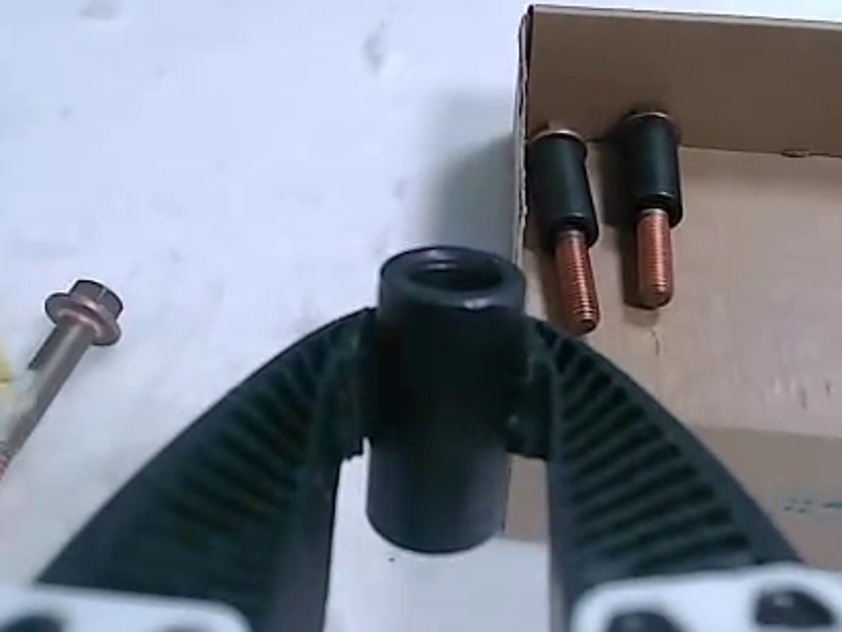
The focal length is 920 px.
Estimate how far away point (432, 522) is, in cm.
12.2
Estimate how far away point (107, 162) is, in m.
0.303
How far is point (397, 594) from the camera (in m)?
0.209
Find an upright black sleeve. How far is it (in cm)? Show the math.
Position in the image: (446, 416)
Endpoints: (374, 396), (517, 403)
Size in the image = √((517 − 374)² + (403 − 396)²) = 143 px
Actual size ≈ 1.9 cm
Distance from the camera = focal length × actual size ÷ size in the image = 920 × 1.9 ÷ 143 = 12.2 cm
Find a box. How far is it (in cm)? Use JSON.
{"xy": [738, 31], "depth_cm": 28.9}
